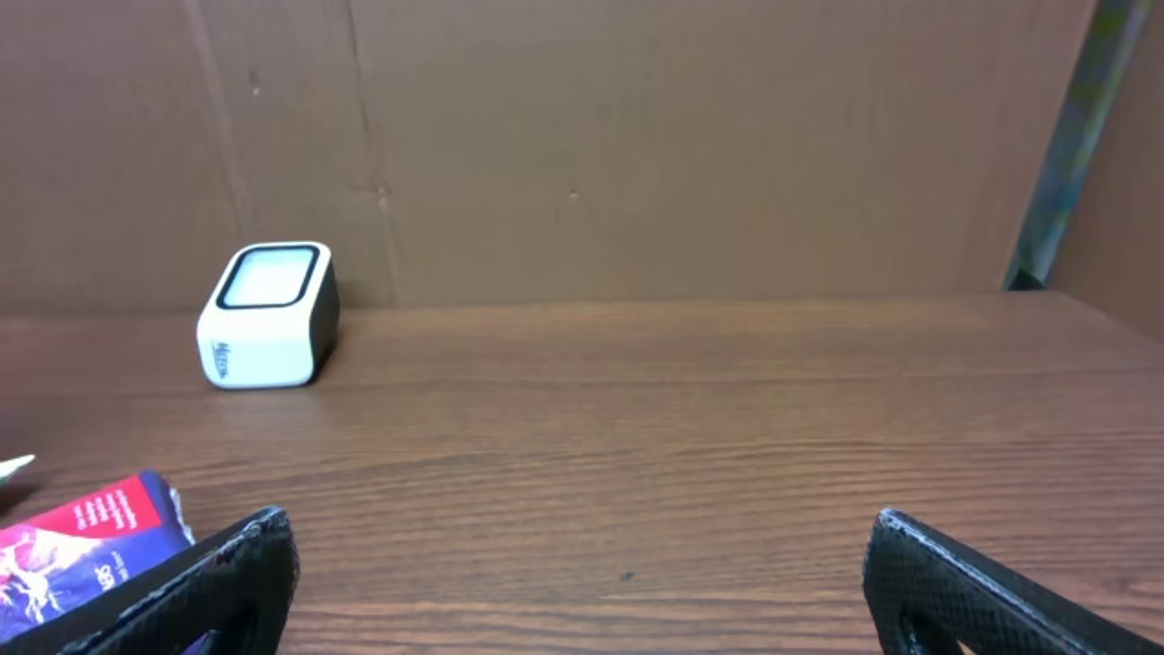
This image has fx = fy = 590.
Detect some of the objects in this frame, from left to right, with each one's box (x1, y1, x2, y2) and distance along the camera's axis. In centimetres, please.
purple and pink packet: [0, 471, 193, 644], 25.1 cm
white cube device: [196, 242, 340, 389], 47.4 cm

